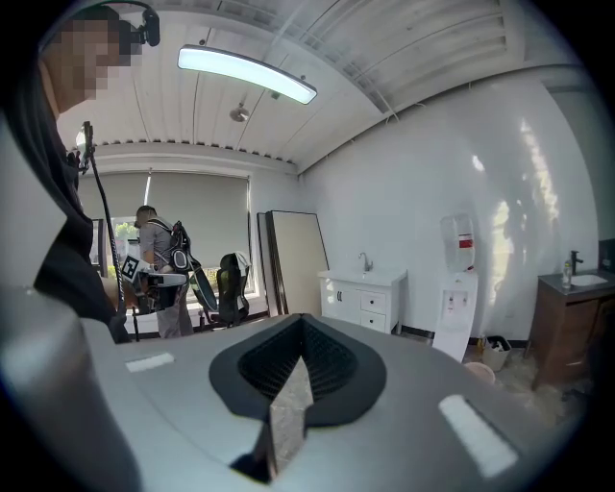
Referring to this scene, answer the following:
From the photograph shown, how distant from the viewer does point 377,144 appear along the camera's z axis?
5.429ft

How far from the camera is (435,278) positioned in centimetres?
122.8

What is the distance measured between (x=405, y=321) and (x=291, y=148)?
3.197m

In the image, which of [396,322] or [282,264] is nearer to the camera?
[396,322]

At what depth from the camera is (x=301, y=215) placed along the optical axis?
2523 millimetres

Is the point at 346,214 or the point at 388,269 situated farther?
the point at 346,214

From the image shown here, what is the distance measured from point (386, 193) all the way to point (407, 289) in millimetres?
1221

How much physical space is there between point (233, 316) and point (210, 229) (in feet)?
4.888

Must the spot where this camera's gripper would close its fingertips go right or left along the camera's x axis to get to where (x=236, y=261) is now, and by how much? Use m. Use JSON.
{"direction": "left", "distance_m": 0.762}

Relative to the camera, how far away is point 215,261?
7.223 feet

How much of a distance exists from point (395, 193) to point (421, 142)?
2.305 ft

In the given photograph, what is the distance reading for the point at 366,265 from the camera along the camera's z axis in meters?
1.887

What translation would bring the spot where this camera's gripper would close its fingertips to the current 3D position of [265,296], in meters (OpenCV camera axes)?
(-0.614, 0.820, 2.140)

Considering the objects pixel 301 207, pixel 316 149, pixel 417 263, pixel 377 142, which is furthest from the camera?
pixel 301 207

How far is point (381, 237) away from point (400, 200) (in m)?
0.521

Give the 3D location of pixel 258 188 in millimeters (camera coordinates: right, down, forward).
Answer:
(-842, -1000, 2515)

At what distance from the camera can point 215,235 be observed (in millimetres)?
2230

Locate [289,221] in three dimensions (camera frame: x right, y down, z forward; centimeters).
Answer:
(-23.1, -35.6, 236.3)

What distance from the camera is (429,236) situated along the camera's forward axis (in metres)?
1.287

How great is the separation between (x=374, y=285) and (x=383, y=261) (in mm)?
517

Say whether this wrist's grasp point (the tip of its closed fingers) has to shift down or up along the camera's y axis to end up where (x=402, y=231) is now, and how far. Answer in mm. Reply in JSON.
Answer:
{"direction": "up", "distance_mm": 196}

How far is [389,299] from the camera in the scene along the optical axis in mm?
1241

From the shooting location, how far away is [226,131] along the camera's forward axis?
1667mm

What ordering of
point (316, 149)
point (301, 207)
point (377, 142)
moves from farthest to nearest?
point (301, 207) > point (316, 149) > point (377, 142)

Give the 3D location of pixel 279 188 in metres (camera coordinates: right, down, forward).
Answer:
(-0.487, -1.076, 2.753)

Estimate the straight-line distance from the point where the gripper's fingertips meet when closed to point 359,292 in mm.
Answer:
1627

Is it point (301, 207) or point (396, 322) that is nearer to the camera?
point (396, 322)
